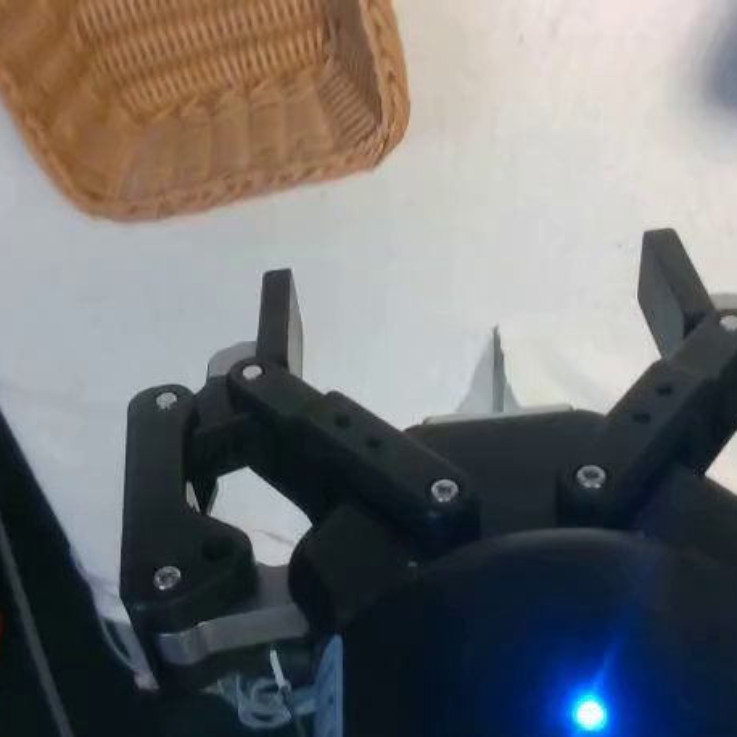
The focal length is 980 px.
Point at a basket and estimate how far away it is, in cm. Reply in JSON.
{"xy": [158, 108], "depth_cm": 55.7}
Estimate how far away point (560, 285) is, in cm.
66.8
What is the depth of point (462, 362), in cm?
72.2
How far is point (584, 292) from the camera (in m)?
0.673
